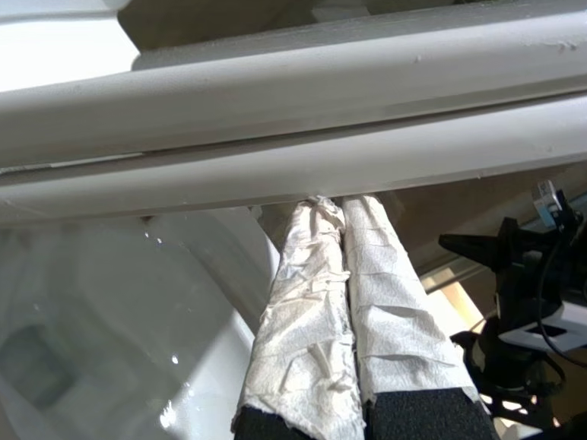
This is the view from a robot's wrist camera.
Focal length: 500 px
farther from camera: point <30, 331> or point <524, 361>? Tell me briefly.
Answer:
Point <524, 361> is farther.
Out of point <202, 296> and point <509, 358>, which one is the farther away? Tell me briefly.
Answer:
I think point <509, 358>.
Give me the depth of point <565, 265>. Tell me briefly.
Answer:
It's 56.7 centimetres away.
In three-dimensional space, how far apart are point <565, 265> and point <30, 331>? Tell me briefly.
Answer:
Somewhere around 58.9 centimetres.
